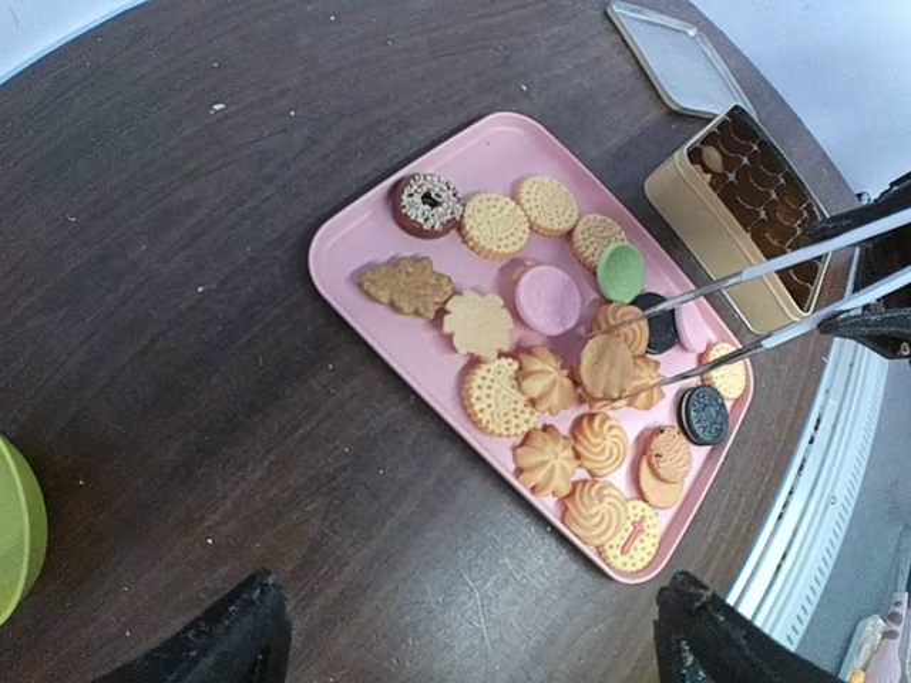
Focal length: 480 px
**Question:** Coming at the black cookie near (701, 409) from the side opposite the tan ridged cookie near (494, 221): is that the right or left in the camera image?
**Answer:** right

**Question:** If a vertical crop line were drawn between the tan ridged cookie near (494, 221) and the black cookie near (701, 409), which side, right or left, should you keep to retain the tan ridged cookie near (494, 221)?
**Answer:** left

